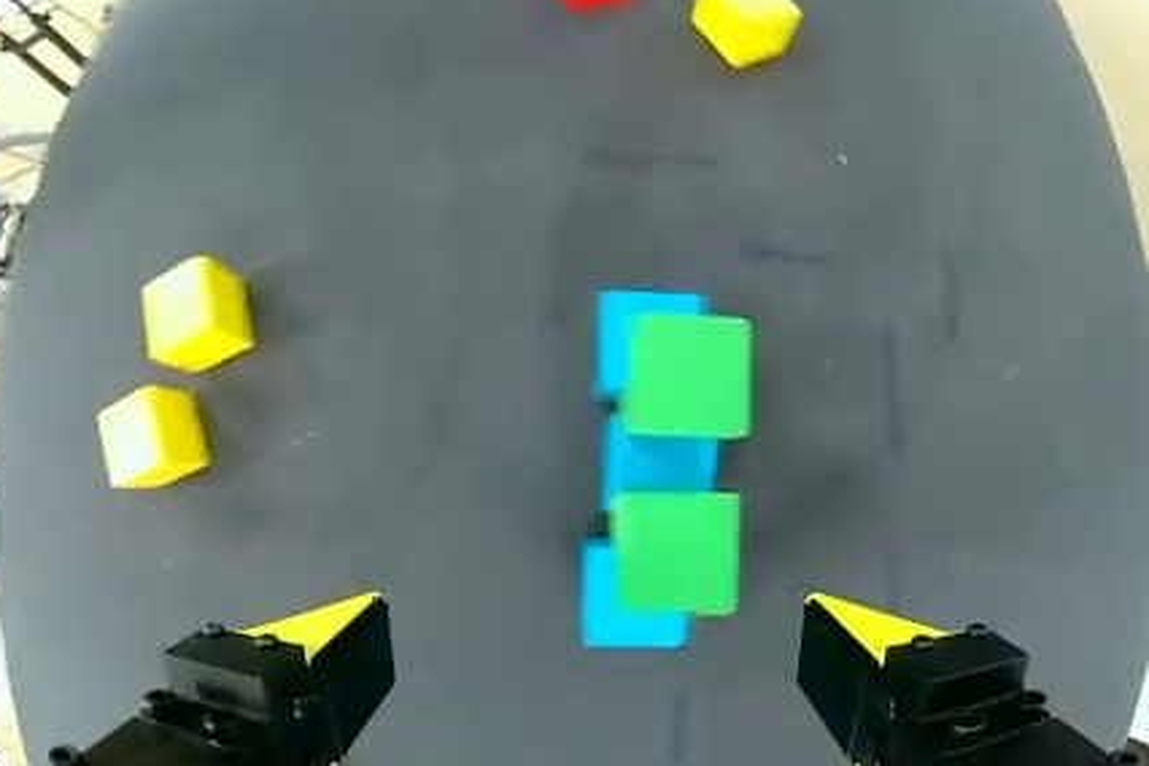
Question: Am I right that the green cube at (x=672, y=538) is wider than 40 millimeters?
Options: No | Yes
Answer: No

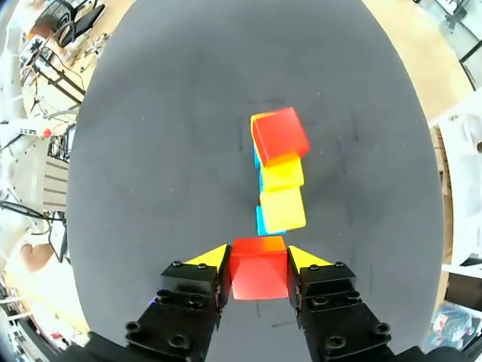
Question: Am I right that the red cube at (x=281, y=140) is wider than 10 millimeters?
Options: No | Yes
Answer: Yes

